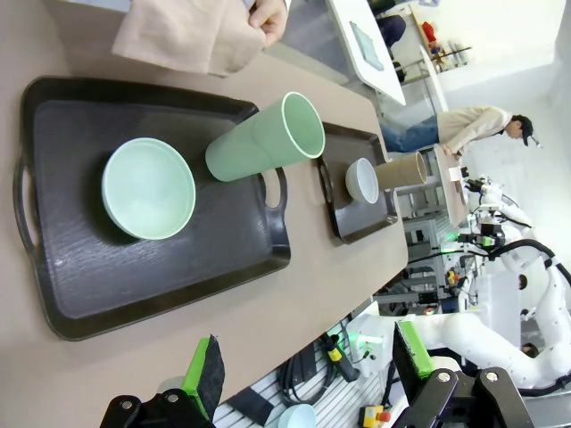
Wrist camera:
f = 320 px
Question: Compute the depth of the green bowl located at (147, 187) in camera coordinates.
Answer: 37.6 cm

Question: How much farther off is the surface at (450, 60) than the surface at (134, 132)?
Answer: 291.0 cm

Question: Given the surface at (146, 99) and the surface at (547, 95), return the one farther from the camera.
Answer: the surface at (547, 95)

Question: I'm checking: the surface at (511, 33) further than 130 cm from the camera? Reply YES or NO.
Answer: YES

